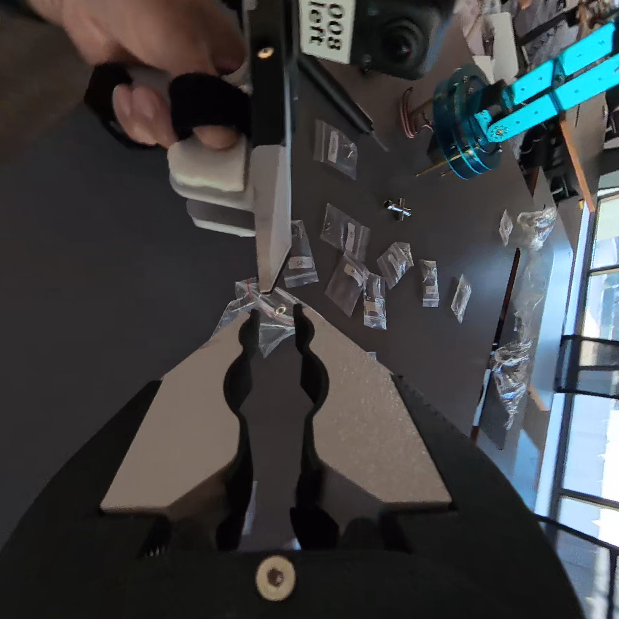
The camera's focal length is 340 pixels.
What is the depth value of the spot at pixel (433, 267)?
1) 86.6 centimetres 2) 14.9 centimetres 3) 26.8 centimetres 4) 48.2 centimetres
4
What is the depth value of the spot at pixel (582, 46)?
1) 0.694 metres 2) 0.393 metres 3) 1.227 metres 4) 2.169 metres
2
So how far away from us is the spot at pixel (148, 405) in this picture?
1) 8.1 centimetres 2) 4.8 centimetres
1
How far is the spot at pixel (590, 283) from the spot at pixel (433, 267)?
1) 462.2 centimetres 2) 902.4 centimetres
1
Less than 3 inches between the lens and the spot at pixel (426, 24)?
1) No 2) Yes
1
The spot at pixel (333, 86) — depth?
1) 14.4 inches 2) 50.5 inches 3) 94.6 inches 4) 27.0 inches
1
